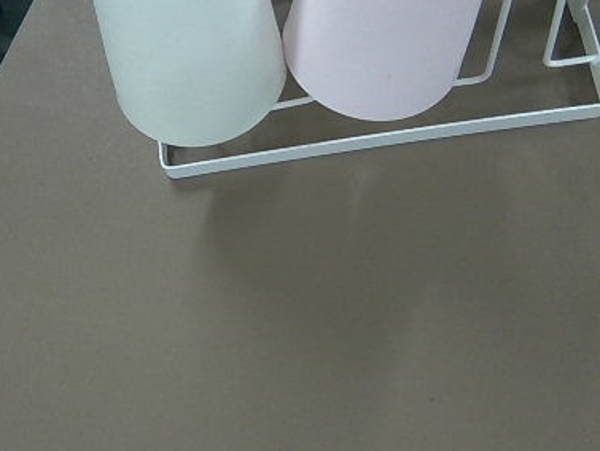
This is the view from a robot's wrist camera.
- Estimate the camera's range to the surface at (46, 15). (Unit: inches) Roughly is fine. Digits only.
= 16
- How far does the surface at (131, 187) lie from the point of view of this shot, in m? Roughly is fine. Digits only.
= 0.38
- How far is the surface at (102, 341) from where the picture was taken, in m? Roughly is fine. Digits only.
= 0.36
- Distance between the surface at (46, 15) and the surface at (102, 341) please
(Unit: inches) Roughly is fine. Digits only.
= 8
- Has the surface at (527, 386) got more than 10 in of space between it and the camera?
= yes
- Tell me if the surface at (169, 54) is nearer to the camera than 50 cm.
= yes
